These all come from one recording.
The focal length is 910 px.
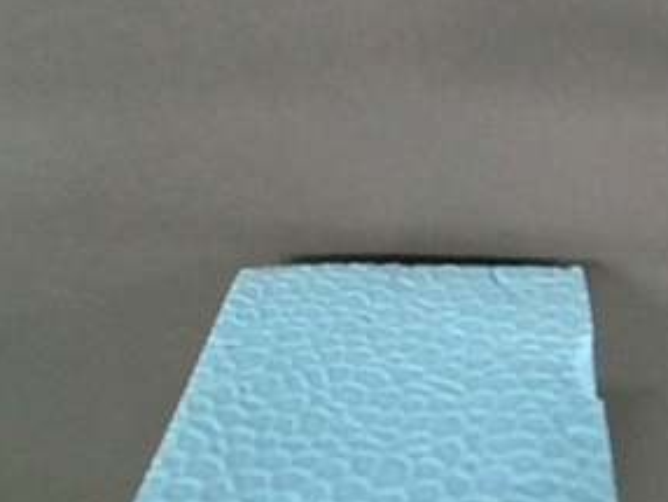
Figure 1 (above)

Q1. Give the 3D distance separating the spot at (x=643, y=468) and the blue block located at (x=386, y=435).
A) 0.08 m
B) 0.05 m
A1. A

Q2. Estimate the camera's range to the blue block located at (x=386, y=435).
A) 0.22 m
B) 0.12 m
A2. B

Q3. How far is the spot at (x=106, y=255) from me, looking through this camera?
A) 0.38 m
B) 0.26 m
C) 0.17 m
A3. C

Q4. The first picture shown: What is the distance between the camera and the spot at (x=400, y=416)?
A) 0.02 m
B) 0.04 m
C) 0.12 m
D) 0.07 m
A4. C

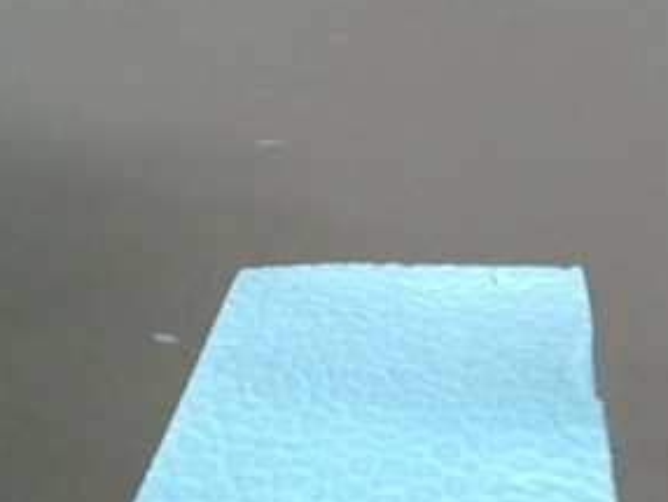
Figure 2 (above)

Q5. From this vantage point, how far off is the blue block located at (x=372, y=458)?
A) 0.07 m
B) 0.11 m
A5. B

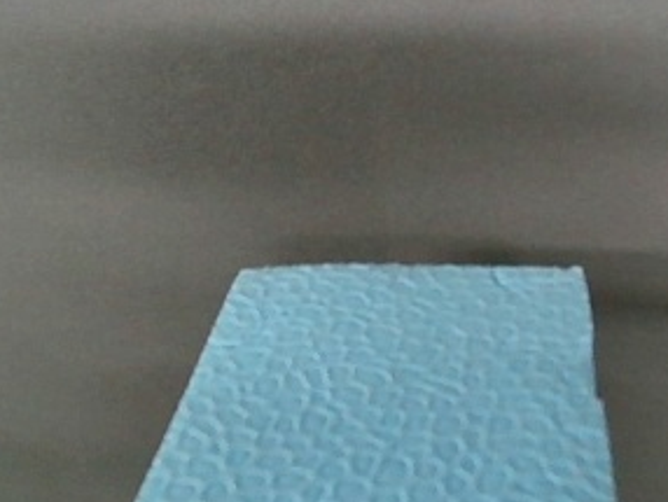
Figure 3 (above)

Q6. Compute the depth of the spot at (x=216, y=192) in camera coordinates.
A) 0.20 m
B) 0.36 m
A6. A

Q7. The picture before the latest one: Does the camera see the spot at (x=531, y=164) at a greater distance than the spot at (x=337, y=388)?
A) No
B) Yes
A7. B

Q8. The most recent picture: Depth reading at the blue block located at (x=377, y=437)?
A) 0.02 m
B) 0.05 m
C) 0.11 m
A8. C

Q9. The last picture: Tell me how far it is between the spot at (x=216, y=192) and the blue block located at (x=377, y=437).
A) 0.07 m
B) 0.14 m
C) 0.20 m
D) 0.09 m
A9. D

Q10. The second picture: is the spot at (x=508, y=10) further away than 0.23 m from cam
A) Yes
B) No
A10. A

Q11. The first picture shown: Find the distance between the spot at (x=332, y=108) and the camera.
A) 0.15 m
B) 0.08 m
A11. A

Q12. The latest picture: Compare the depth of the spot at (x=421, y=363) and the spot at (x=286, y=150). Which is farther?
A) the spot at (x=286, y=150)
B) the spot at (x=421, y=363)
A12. A

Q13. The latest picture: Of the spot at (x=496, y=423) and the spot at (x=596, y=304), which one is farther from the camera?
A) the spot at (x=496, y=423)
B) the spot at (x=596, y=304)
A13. B

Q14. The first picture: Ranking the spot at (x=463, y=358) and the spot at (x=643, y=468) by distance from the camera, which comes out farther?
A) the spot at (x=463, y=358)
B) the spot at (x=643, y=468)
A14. B

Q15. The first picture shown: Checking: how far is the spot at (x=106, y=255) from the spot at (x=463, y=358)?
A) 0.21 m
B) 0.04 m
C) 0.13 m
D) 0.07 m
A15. D

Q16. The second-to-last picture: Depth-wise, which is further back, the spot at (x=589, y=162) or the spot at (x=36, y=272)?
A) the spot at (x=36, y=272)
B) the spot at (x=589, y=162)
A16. A

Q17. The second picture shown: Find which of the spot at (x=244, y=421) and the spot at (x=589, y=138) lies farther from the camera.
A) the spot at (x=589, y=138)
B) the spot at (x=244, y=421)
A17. A

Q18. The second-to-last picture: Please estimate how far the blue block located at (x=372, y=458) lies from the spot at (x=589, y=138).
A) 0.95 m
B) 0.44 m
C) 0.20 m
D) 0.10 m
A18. B

